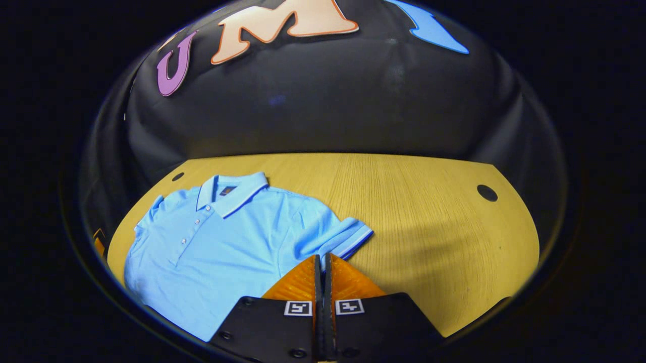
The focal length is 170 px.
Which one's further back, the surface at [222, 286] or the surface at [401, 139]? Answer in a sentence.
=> It would be the surface at [401, 139].
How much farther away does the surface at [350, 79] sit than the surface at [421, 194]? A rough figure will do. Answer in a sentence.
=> That's about 3 cm.
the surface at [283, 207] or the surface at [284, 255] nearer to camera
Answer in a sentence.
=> The surface at [284, 255] is closer to the camera.
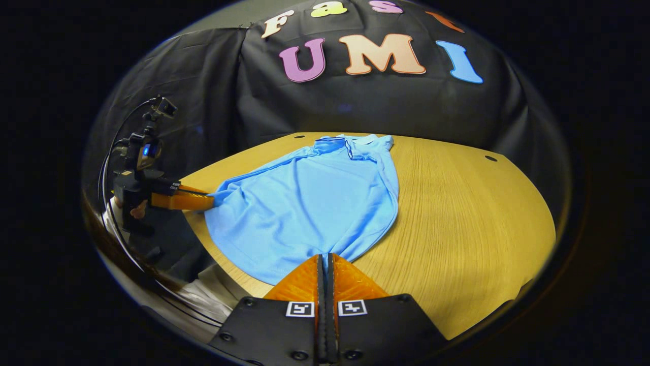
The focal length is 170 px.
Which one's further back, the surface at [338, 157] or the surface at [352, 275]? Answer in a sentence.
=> It would be the surface at [338, 157].
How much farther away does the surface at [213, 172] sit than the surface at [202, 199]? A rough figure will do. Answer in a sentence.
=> That's about 23 cm.
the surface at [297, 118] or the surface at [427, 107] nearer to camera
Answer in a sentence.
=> The surface at [427, 107] is closer to the camera.
